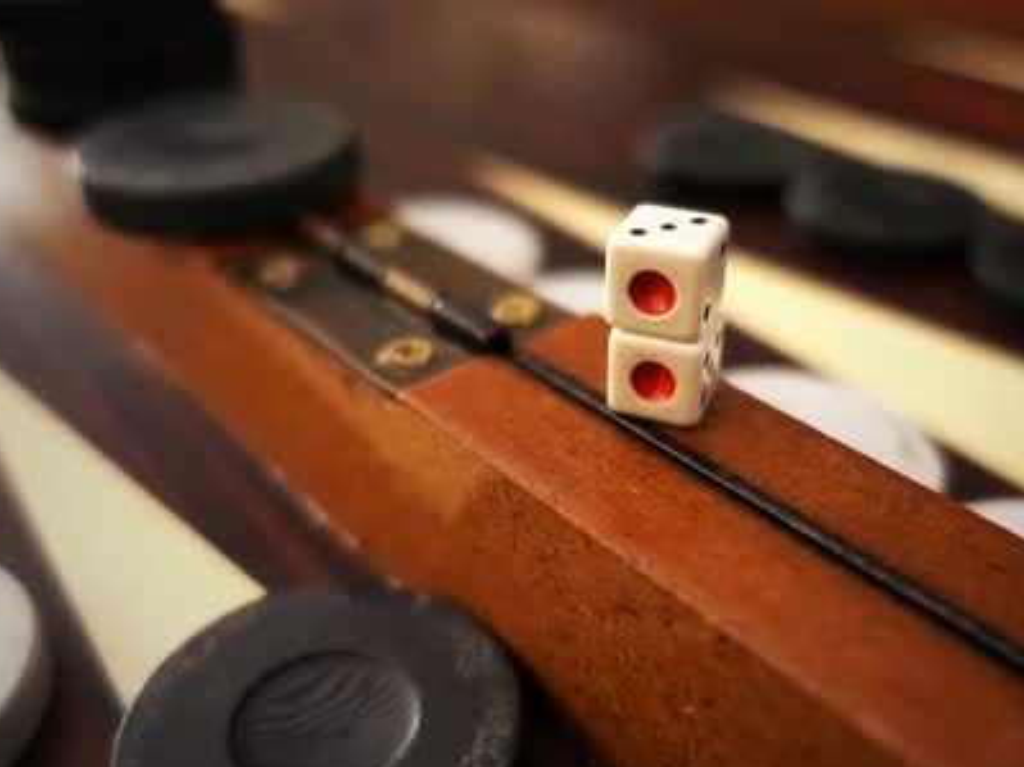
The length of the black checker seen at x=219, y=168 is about 3 cm.
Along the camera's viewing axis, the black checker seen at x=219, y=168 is 15 cm out.
